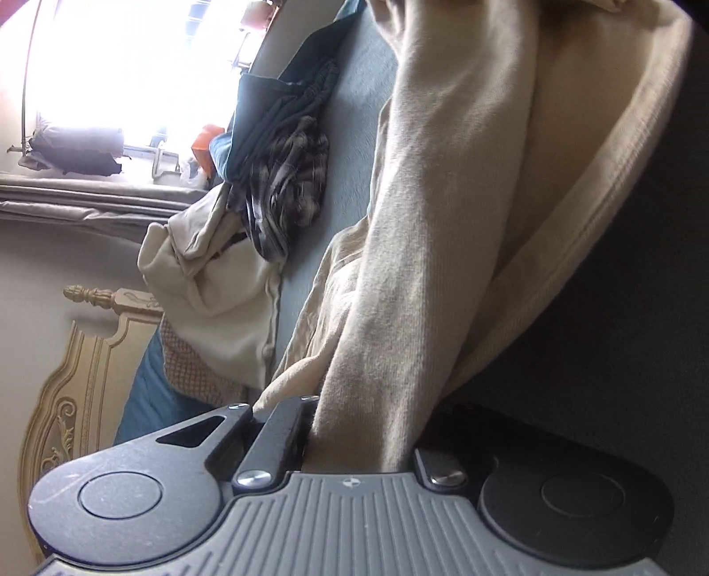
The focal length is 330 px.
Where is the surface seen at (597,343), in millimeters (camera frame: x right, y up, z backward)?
(89, -14, -96)

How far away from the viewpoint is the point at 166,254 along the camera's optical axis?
58.6 cm

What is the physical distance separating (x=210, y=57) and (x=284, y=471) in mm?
2363

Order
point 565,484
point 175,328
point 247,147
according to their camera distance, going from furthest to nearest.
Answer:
point 175,328
point 247,147
point 565,484

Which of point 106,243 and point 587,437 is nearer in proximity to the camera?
point 587,437

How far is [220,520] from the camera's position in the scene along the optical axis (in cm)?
4.5

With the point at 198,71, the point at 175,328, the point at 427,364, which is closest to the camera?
the point at 427,364

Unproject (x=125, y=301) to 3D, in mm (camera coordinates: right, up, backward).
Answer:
(-1066, 14, -1295)

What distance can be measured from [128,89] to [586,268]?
2601mm

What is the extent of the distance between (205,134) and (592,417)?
1.889 meters

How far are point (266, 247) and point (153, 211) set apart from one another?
1.356 metres

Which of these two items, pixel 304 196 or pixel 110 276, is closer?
pixel 304 196

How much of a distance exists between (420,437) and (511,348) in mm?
79

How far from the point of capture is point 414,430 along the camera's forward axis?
0.073 meters

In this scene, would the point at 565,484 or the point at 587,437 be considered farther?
the point at 587,437

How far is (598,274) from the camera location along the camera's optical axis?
0.321ft

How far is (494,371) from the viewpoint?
0.135 meters

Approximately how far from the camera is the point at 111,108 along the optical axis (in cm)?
141.7

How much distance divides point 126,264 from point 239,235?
136.5 centimetres

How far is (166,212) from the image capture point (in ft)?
4.646

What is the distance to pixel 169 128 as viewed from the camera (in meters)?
1.866

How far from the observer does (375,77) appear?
0.297 metres

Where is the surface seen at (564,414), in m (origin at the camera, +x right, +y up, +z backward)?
(0.081, -0.042, -0.103)
